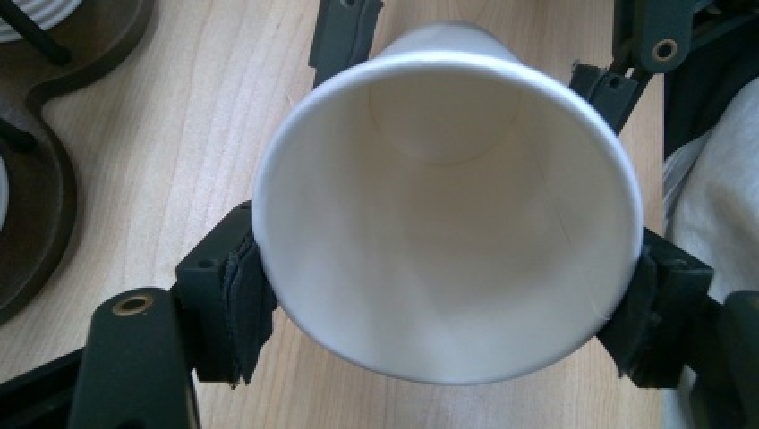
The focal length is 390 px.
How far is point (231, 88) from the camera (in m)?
0.178
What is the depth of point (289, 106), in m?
0.181
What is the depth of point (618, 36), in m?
0.083
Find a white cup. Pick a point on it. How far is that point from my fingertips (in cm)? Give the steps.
Where the fingertips would meet: pixel (412, 240), depth ≈ 11.4 cm
White cup: pixel (450, 215), depth ≈ 12.6 cm
Forward = object depth - fingertip depth = 12.6 - 11.4 = 1.2 cm
Right of the fingertips ≈ 1.3 cm
Down from the fingertips ≈ -0.7 cm
Total distance = √(forward² + right² + down²) = √(1.2² + 1.3² + (-0.7)²) = 1.9 cm
